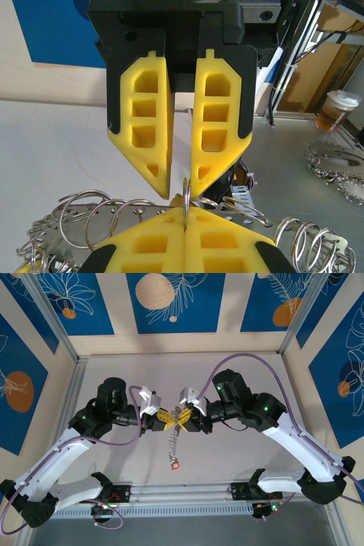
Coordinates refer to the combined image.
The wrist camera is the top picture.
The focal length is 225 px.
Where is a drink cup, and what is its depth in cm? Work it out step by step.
Location: (335, 111)
Edge pixels: (328, 131), (346, 92)
Span in pixels = sqrt((346 - 328)^2 + (131 - 92)^2) = 43 px
Physical span: about 14.2 cm
Depth = focal length * physical span / span in pixels = 225 * 14.2 / 43 = 74.3 cm
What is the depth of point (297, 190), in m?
0.572
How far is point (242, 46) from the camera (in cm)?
9.7
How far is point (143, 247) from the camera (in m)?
0.072
